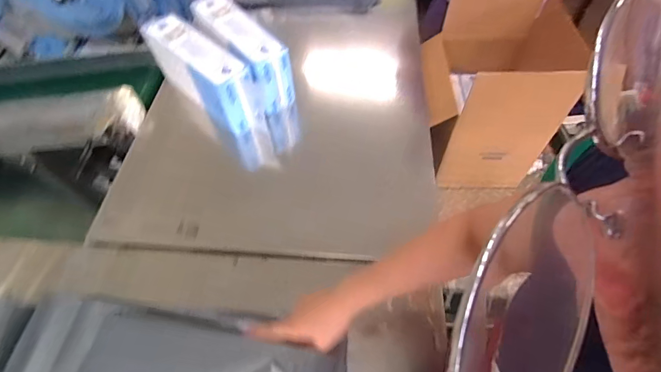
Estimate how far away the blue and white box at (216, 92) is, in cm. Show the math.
Edges: (148, 21), (276, 162)
Real size ≈ 48.7 cm
Size in the image = sqrt((276 - 148)^2 + (162 - 21)^2) = 190 px
Focal length ≈ 370 px
Distance = focal length * real size / size in the image = 370 * 48.7 / 190 = 94.8 cm
